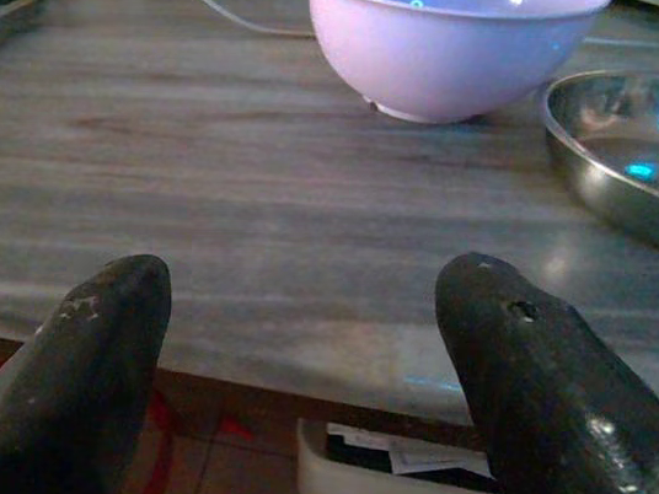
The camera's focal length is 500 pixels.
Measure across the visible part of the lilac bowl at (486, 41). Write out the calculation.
Real size ~ 12.2 cm
Endpoints: (317, 41), (582, 41)
Size in pixels = 582 - 317 = 265 px
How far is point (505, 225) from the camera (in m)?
0.22
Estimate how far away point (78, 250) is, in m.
0.20
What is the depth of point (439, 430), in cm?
14.9
